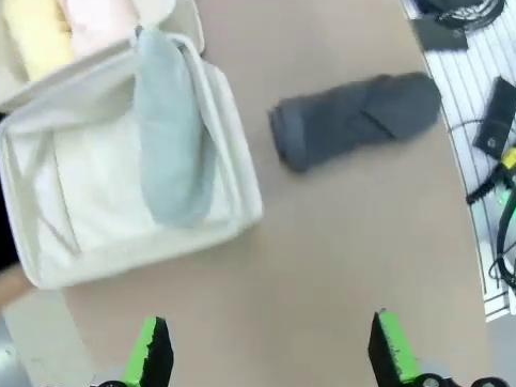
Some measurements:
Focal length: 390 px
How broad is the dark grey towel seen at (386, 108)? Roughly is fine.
72mm
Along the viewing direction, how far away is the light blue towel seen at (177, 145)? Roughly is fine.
387mm
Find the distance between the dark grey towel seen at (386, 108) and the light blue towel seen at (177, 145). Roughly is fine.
230mm
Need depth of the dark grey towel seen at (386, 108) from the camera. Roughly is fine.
402mm
